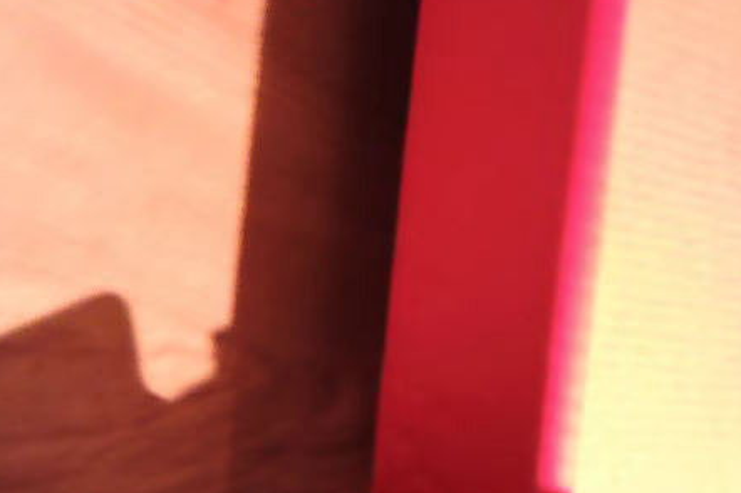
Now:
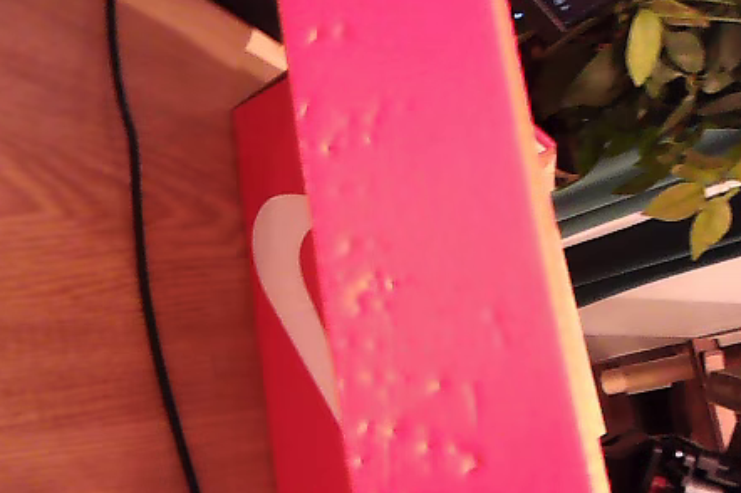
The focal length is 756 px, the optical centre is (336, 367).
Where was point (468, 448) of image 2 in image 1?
moved
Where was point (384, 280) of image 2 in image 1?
moved
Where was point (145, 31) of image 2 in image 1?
out of view
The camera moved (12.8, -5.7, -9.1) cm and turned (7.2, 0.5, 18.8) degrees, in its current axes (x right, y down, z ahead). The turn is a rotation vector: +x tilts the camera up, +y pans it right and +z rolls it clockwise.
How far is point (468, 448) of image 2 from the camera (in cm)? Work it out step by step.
Match in image 1: it moved, so can't triangulate
Estimated depth ≈ 12.7 cm
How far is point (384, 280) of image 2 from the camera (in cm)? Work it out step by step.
Match in image 1: it moved, so can't triangulate
Estimated depth ≈ 13.4 cm
